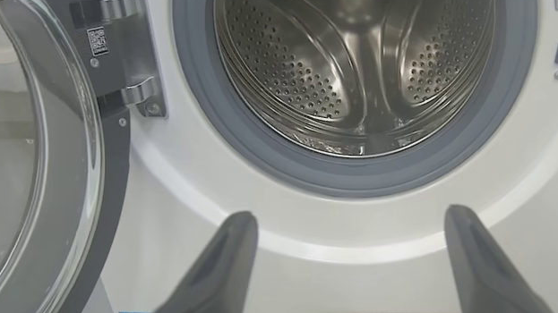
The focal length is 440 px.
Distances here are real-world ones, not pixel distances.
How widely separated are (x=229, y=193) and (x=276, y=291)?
135mm

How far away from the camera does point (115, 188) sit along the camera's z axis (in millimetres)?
419

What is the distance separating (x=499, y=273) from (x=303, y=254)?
448 millimetres

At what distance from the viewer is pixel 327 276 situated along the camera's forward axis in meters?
0.52

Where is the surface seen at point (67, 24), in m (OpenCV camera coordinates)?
(-0.156, -0.098, 0.362)

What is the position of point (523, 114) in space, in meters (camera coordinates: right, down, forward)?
(0.247, -0.044, 0.420)

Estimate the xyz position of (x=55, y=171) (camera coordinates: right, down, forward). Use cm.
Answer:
(-15.1, 1.1, 33.0)

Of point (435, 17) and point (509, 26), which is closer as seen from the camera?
point (509, 26)

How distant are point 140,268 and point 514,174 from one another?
442 millimetres

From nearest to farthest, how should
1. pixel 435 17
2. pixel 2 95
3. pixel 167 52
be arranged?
pixel 2 95 < pixel 167 52 < pixel 435 17

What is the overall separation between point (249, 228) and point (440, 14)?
72.1 cm

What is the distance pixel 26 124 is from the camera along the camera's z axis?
14.02 inches

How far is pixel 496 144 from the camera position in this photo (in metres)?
0.44

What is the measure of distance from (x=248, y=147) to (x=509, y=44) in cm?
28.0

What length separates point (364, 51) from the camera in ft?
2.47

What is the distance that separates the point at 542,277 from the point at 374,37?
46.4cm

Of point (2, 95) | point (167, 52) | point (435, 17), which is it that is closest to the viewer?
point (2, 95)

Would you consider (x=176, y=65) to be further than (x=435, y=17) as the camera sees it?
No

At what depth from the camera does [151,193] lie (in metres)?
0.50

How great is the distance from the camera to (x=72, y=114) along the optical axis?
300mm

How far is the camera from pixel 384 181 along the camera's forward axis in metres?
0.47

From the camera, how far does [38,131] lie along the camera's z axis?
1.138 feet

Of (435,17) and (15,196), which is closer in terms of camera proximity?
(15,196)
